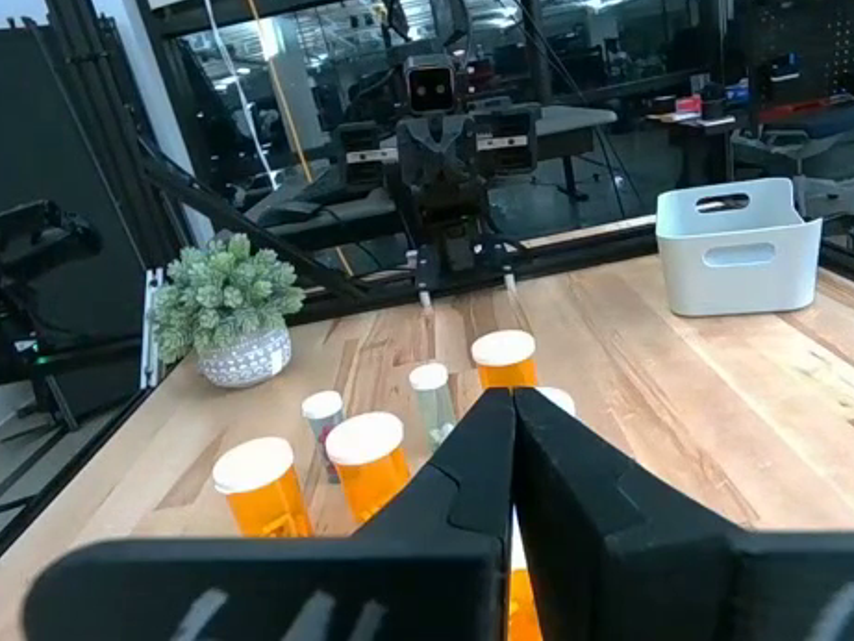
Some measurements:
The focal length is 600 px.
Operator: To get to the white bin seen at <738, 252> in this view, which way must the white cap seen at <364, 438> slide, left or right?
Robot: right
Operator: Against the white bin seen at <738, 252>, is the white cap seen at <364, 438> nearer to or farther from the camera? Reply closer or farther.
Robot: closer
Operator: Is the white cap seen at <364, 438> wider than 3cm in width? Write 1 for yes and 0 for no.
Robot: 1
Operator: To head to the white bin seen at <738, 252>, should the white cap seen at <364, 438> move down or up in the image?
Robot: up
